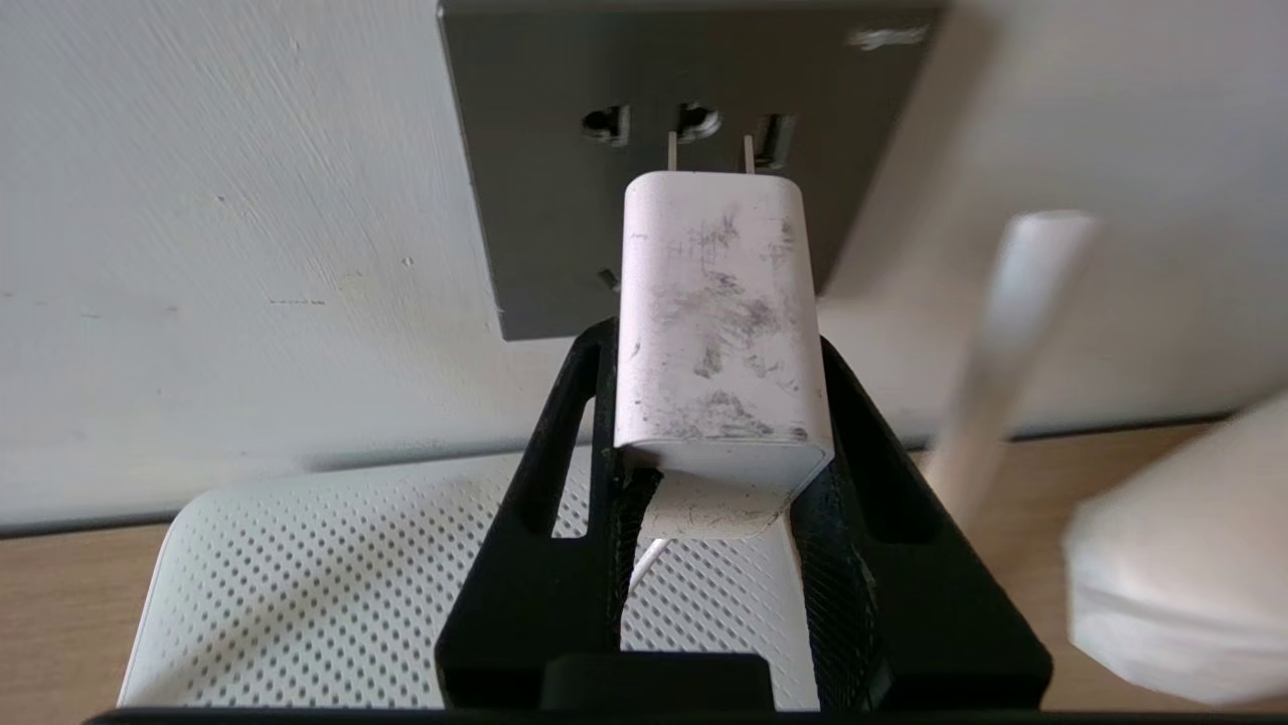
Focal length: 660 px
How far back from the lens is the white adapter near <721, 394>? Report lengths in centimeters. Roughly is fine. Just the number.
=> 9
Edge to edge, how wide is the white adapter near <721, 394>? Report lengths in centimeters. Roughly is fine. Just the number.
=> 3
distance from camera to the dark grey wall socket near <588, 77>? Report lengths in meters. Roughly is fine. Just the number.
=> 0.12
